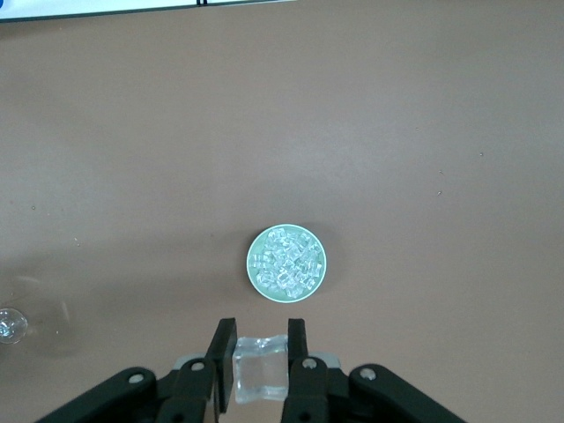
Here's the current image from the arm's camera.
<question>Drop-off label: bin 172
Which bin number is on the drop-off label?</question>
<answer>Bin 172</answer>
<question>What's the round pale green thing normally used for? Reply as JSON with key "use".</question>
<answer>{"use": "holding food or small items"}</answer>
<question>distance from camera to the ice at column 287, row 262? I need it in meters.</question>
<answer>About 0.584 m.</answer>
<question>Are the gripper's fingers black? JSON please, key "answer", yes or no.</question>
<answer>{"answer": "yes"}</answer>
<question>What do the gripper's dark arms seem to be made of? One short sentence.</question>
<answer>They seem to be made of black plastic or coated metal.</answer>
